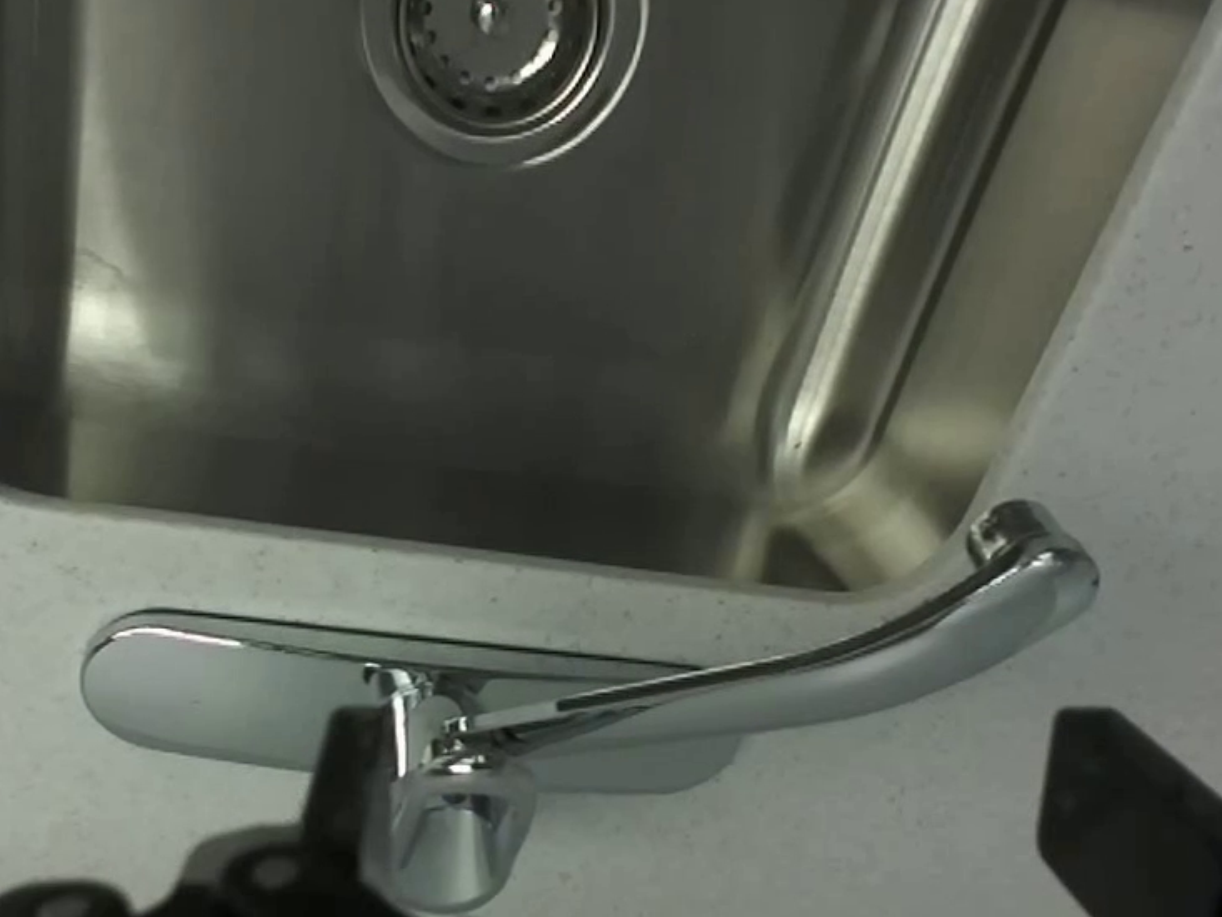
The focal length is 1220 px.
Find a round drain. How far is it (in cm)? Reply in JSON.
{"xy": [502, 65], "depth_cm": 53.0}
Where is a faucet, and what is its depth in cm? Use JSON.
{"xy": [657, 711], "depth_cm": 35.9}
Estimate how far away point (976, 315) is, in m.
0.509
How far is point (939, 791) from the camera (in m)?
0.537
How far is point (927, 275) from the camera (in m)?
0.541
